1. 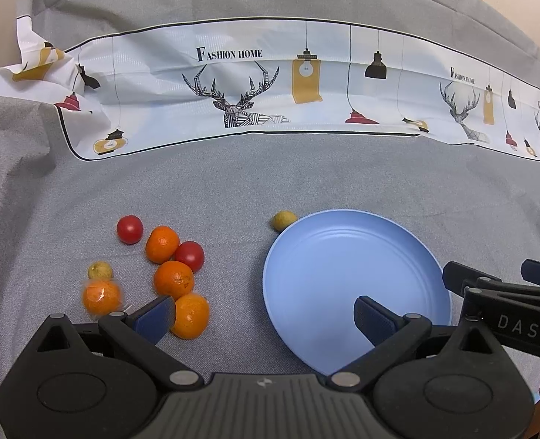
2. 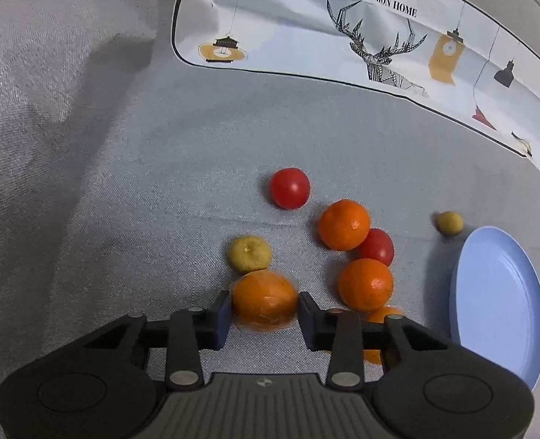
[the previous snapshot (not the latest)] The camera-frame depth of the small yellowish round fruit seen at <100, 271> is 235 mm.
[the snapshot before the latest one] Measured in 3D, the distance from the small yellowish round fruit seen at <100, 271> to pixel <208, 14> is 475 mm.
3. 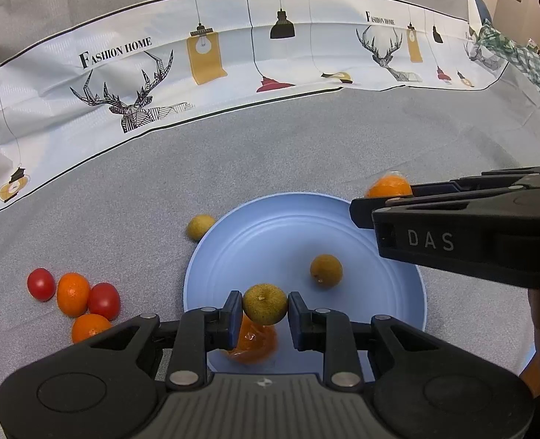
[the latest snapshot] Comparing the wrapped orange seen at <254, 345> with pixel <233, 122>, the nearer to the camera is the wrapped orange seen at <254, 345>.
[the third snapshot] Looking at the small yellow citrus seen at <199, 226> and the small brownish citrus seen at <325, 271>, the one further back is the small yellow citrus.
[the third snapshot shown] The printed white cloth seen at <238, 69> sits 482 mm from the camera.
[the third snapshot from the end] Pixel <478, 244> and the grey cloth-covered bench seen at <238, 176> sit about 371 mm from each other.
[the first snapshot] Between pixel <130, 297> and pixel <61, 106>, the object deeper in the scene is pixel <61, 106>.
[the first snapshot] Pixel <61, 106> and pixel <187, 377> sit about 425 mm from each other.
